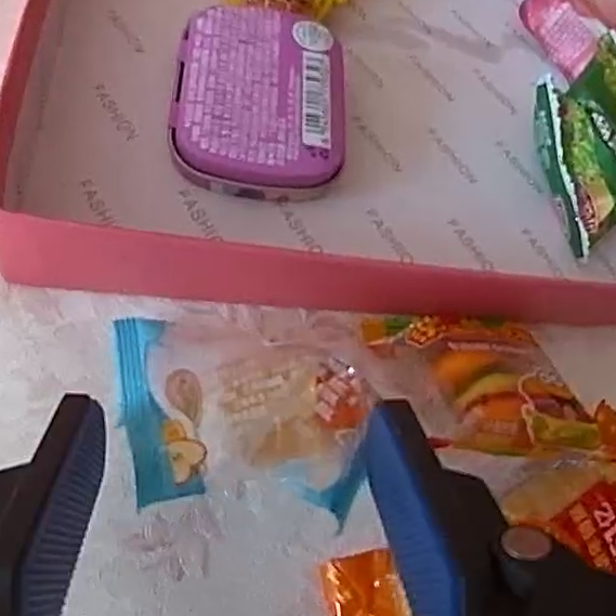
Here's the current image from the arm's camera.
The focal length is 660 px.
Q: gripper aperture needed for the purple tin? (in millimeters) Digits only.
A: 47
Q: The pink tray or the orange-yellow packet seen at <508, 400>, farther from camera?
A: pink tray
